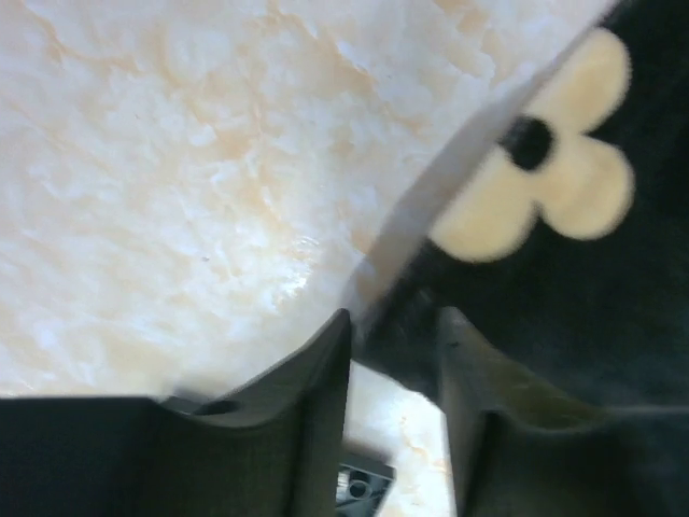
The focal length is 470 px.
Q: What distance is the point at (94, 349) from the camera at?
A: The depth is 25.2 cm.
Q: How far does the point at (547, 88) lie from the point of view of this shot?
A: Roughly 19.8 cm from the viewpoint.
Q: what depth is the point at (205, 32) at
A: Somewhere near 20.6 cm.
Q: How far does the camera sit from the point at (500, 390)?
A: I'd estimate 8.5 cm.
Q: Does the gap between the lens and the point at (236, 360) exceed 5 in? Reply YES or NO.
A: YES.
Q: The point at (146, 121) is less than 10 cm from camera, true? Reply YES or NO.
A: NO.
